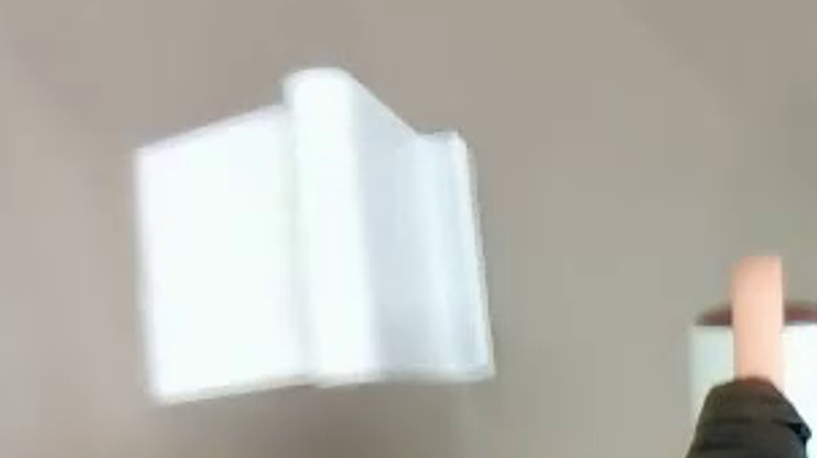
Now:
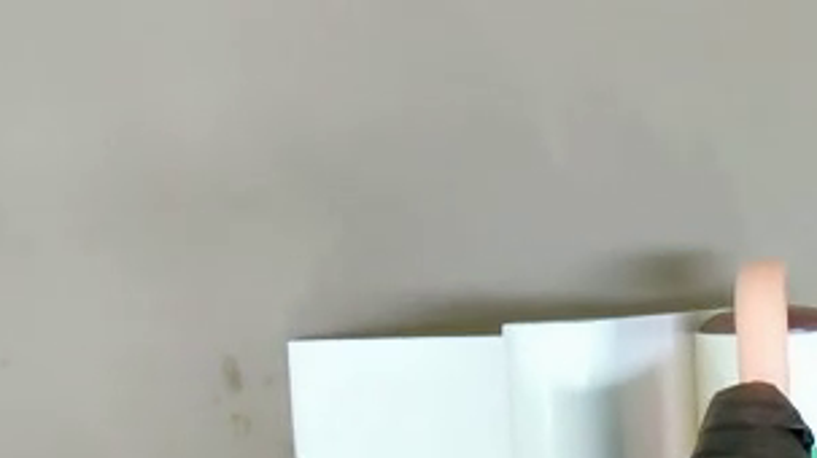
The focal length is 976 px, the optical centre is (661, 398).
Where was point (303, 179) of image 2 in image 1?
[154, 72]
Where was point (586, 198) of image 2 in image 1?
hidden
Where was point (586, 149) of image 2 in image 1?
[334, 55]
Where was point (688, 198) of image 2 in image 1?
[402, 85]
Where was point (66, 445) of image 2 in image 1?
out of view
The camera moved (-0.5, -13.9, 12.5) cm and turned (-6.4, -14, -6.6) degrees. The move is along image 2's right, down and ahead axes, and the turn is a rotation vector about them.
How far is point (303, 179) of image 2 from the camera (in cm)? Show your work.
In image 1: (154, 72)
Lens distortion: too large to triangulate
Depth by eye ~ 25.9 cm
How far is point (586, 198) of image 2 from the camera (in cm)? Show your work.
In image 1: hidden, so can't triangulate
Depth by eye ~ 28.8 cm
